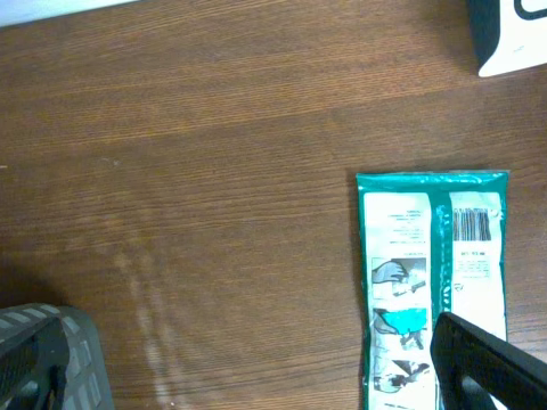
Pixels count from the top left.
Looking down the gripper's axis, how far ahead of the tips is the barcode? (Unit: m) Use a full sentence. The barcode lies ahead of the gripper tips, along the gripper axis, by 0.237 meters.
Looking at the gripper, is the barcode off to its left or its right? Use a full sentence. Horizontally, the barcode is offset from the gripper to the right.
